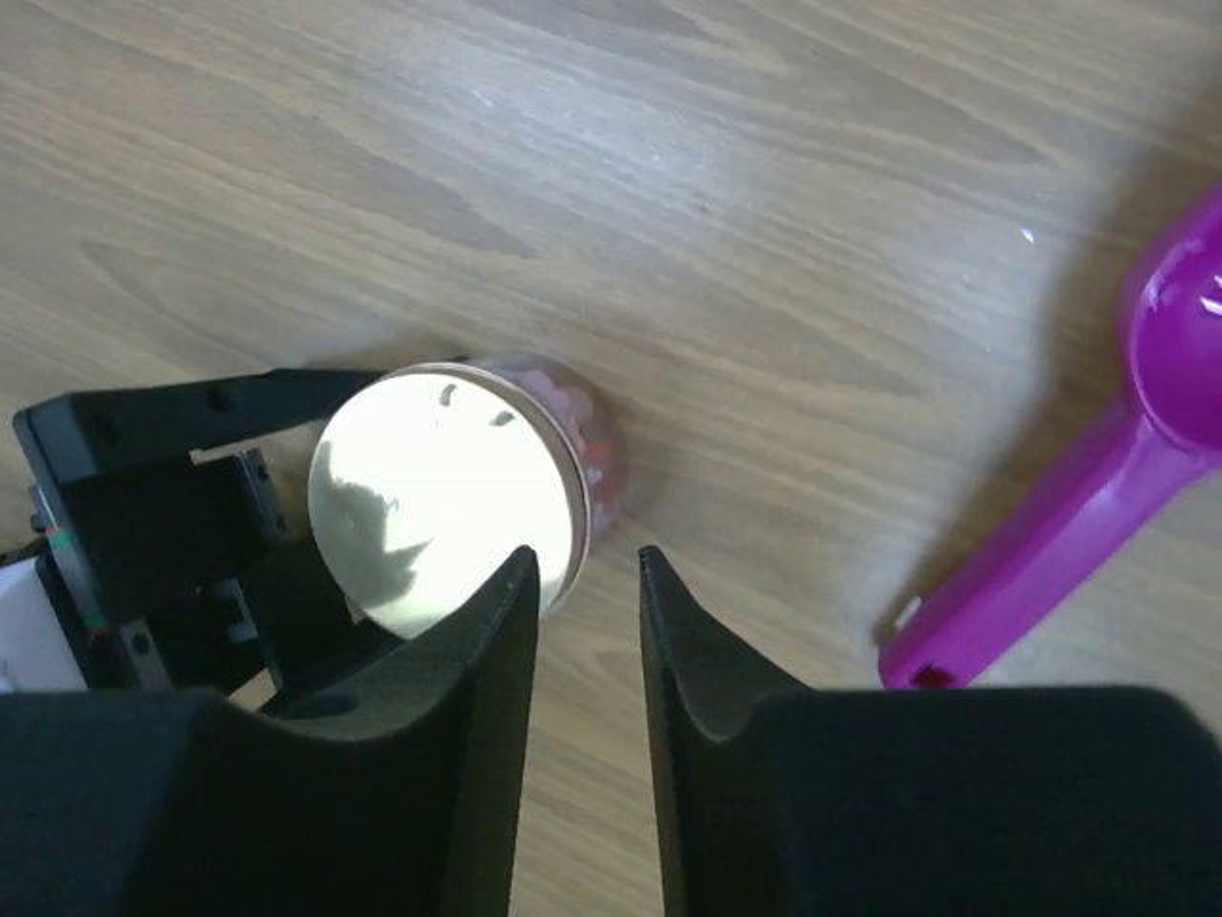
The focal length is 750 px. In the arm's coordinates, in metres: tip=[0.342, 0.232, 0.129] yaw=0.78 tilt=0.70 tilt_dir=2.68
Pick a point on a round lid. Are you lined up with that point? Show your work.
Round lid: pixel (440, 472)
Spot straight below the gripper: (687, 449)
Error right in the picture ≈ -0.057 m
Error up in the picture ≈ 0.005 m, ignoring height (the point only appears below the landing spot because of the viewpoint)
Picture right, in the arm's axes = (cos(yaw), sin(yaw)) = (cos(0.78), sin(0.78)) = (0.711, 0.703)
Picture up, in the arm's axes = (-sin(yaw), cos(yaw)) = (-0.703, 0.711)
Move = error right × picture right + error up × picture up = -0.057 × (0.711, 0.703) + 0.005 × (-0.703, 0.711) = (-0.044, -0.037) m
Target = tip + move = (0.342, 0.232) + (-0.044, -0.037) = (0.298, 0.195) m
Distance to move = √((-0.044)² + (-0.037)²) = 0.057 m
Lined up (within 0.02 m)? 0.057 ≥ 0.02, so no
